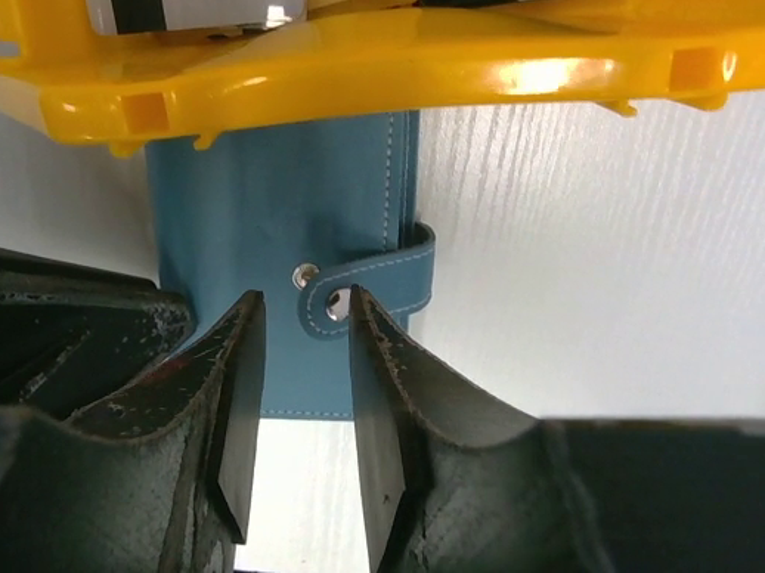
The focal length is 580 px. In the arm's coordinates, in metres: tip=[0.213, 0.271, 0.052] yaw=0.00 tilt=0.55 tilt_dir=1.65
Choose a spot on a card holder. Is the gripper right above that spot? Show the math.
Card holder: pixel (281, 207)
Spot straight below the gripper: (311, 275)
Gap right in the image ≈ -0.008 m
Gap up in the image ≈ 0.019 m
Image right, in the arm's axes = (cos(yaw), sin(yaw)) = (cos(0.00), sin(0.00)) = (1.000, 0.000)
Image up, in the arm's axes = (-sin(yaw), cos(yaw)) = (0.000, 1.000)
Move = gap right × image right + gap up × image up = -0.008 × (1.000, 0.000) + 0.019 × (0.000, 1.000) = (-0.008, 0.019) m
Target = tip + move = (0.213, 0.271) + (-0.008, 0.019) = (0.205, 0.290) m
Distance to move = √((-0.008)² + 0.019²) = 0.021 m
Lined up (within 0.02 m)? 0.021 ≥ 0.02, so no
